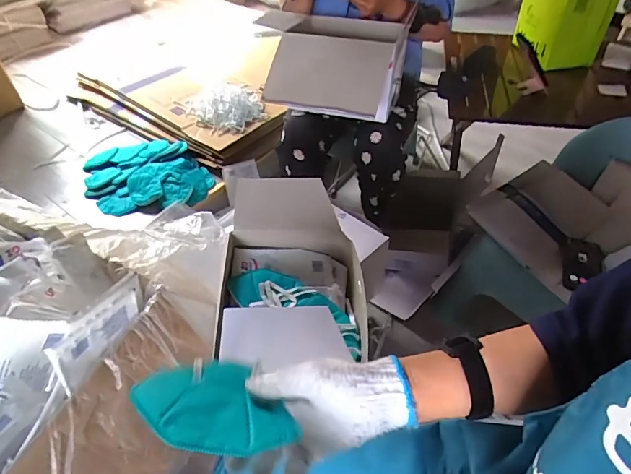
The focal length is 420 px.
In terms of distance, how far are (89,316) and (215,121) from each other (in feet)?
3.85

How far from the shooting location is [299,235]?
2.488ft

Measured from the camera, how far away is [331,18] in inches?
46.47

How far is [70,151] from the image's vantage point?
170.1 cm

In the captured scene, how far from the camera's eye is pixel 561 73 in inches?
57.71

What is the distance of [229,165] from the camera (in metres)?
1.53

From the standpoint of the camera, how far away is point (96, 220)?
1.43 meters

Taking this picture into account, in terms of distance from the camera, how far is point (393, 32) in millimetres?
1195

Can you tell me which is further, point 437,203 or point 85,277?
point 437,203

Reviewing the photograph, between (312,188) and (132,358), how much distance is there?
0.40 m

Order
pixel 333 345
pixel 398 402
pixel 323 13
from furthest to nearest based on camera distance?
pixel 323 13 → pixel 333 345 → pixel 398 402

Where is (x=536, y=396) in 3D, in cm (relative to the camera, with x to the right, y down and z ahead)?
(20.4, 14.7, 39.1)

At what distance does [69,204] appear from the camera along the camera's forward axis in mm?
1462

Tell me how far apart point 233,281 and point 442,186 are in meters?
0.81

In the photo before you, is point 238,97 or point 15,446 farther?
point 238,97

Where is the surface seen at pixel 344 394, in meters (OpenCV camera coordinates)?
(0.026, 0.140, 0.378)

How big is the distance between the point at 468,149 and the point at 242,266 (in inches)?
54.43

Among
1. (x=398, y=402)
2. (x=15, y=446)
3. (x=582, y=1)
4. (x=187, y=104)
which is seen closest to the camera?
(x=398, y=402)

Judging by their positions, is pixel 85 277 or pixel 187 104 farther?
pixel 187 104

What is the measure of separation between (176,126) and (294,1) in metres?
0.70

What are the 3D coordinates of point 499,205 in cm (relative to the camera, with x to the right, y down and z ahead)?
(48.6, -8.3, 111.5)

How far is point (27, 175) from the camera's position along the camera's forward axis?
156.5cm

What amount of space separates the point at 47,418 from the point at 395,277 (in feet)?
3.45
